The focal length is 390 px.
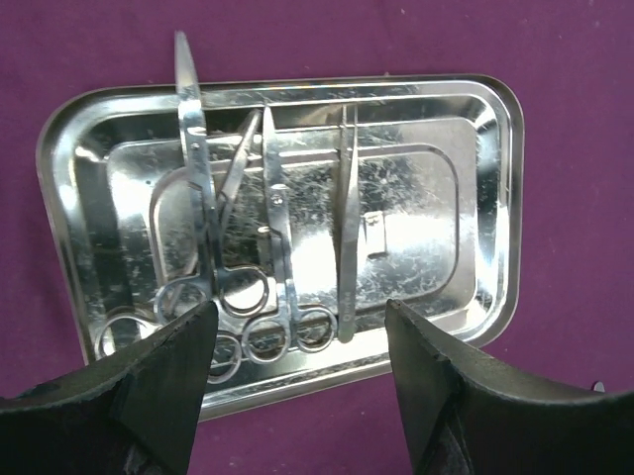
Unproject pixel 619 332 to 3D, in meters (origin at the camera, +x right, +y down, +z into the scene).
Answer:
(0.228, 0.071, 0.294)

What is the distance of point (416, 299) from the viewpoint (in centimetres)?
23.4

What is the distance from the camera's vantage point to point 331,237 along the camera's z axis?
0.688 ft

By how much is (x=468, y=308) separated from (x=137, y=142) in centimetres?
21.0

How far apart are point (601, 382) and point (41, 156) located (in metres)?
0.393

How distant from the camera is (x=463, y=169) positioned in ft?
0.742

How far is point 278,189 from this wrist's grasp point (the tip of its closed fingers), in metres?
0.070

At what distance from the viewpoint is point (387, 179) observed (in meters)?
0.213

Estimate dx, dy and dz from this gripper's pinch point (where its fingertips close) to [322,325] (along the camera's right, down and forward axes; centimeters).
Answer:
(0.8, 2.3, 7.0)

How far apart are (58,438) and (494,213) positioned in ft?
0.778

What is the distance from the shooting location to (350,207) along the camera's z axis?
0.209m

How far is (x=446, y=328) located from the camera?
243 millimetres

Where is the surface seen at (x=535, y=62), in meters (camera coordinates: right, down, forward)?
(0.127, -0.107, 0.229)

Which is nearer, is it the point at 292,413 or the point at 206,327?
the point at 206,327

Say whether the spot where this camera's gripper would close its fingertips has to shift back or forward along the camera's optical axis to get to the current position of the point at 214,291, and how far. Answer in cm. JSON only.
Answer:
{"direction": "forward", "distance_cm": 4.7}

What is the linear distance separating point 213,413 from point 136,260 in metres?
0.090

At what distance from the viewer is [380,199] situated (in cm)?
21.4

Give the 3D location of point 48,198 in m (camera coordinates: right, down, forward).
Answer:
(-0.120, -0.018, 0.166)

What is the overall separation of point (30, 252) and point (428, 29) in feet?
0.737

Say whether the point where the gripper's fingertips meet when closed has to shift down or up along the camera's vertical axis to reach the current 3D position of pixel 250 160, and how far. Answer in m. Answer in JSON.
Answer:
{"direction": "up", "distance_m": 0.064}

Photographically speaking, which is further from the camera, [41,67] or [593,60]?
[593,60]

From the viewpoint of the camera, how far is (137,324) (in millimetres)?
188

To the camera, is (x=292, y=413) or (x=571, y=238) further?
(x=571, y=238)

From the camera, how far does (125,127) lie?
0.560ft

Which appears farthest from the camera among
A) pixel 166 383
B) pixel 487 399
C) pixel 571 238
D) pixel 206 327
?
pixel 571 238

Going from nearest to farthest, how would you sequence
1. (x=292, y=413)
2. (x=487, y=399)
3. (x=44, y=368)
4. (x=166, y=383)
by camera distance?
(x=487, y=399), (x=166, y=383), (x=44, y=368), (x=292, y=413)

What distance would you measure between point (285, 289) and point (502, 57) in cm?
18.2
